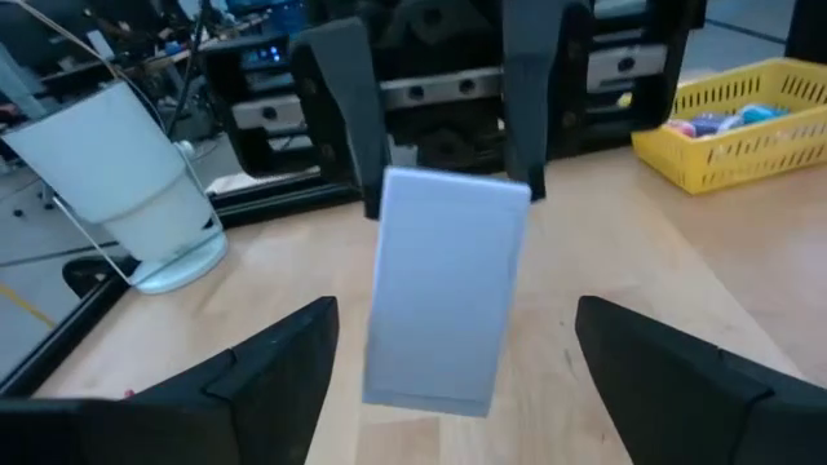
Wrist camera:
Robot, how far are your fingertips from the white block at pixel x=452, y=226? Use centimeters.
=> 2.4
